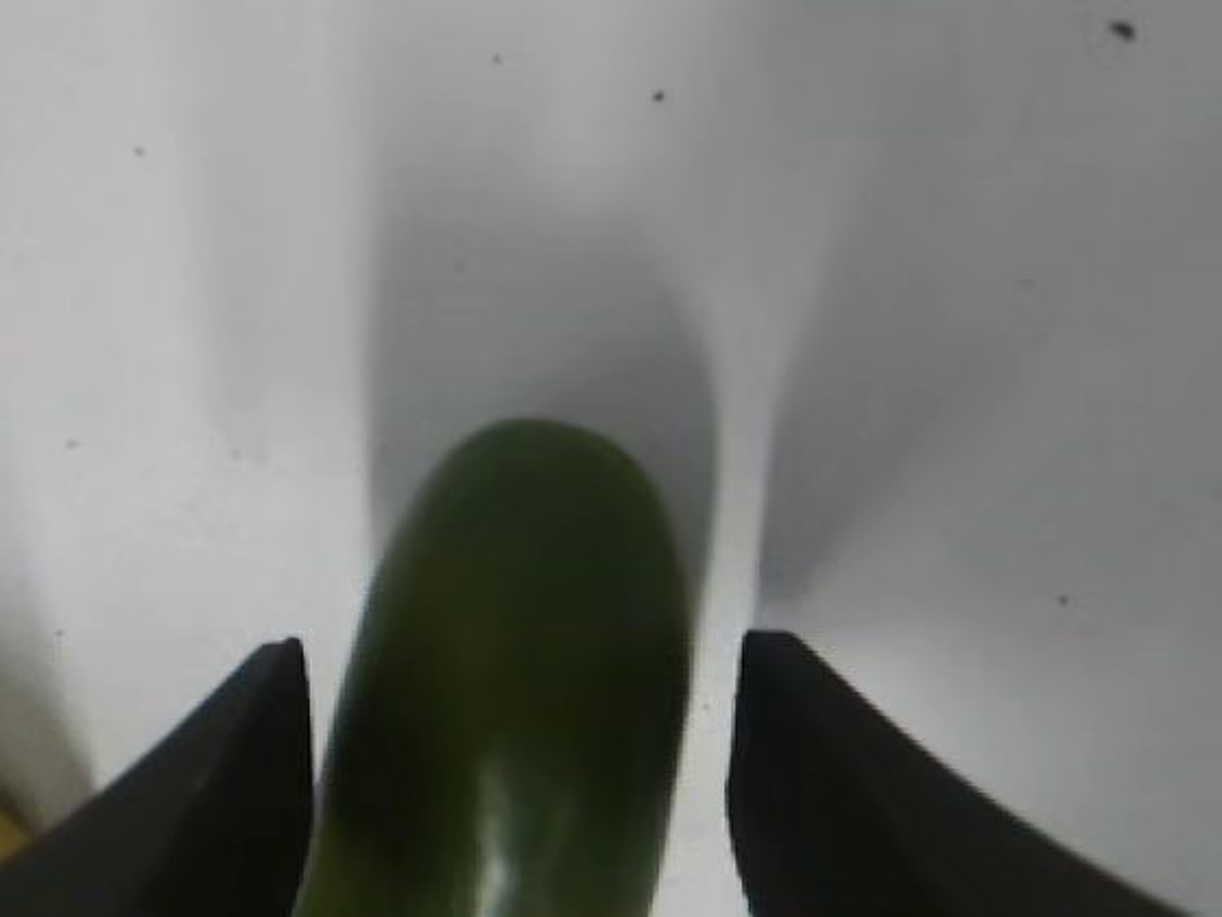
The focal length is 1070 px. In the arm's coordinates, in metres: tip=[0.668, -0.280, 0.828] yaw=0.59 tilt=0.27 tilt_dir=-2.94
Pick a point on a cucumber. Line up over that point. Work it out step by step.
Cucumber: at (472, 907)
Going straight down, the gripper lands at: (518, 709)
Error right in the picture ≈ -0.002 m
Error up in the picture ≈ -0.016 m
Picture right, in the arm's axes = (cos(yaw), sin(yaw)) = (cos(0.59), sin(0.59)) = (0.831, 0.556)
Picture up, in the arm's axes = (-sin(yaw), cos(yaw)) = (-0.556, 0.831)
Move = error right × picture right + error up × picture up = -0.002 × (0.831, 0.556) + (-0.016) × (-0.556, 0.831) = (0.007, -0.014) m
Target = tip + move = (0.668, -0.280) + (0.007, -0.014) = (0.675, -0.294) m
Distance to move = √(0.007² + (-0.014)²) = 0.016 m
Lined up already (within 0.02 m)? 0.016 < 0.02, so yes
